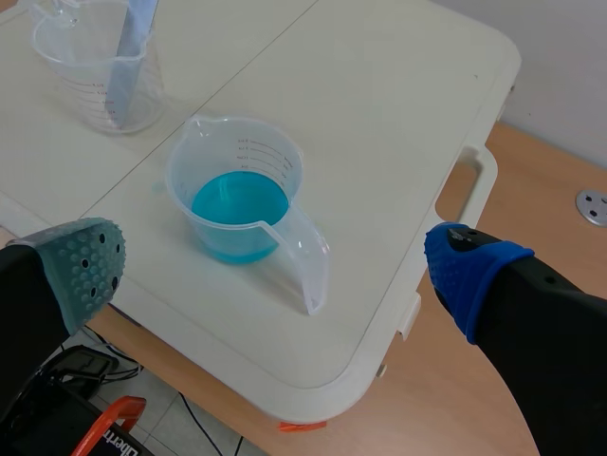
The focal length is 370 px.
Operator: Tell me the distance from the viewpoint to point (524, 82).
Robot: 0.688 meters
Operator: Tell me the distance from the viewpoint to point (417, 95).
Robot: 0.438 meters
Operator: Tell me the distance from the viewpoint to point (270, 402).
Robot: 0.274 meters
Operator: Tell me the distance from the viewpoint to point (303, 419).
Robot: 0.273 meters
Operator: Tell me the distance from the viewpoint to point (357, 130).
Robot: 0.403 meters
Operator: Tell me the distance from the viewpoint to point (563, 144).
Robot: 0.748 meters
